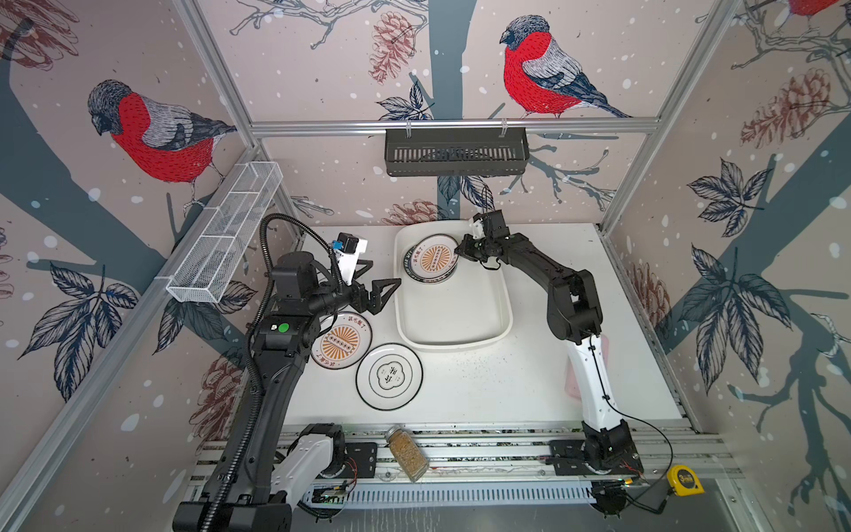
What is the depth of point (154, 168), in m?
0.662
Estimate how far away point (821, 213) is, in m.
0.543
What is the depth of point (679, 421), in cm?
82.1
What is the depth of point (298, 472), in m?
0.521
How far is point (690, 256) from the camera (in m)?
0.829
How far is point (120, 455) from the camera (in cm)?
58.0
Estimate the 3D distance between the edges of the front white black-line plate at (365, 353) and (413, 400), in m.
0.183
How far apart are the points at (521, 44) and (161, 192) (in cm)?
90.5
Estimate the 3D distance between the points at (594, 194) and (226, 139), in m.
1.189
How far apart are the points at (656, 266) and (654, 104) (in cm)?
46.7
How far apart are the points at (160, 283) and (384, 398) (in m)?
0.559
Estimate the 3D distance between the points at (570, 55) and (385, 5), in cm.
47.6
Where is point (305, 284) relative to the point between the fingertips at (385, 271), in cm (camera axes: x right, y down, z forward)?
-10.9, 1.5, -16.0
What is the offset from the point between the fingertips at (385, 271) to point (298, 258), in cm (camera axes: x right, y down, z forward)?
-12.2, -2.8, -15.7
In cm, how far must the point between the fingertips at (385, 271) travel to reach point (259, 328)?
27.0
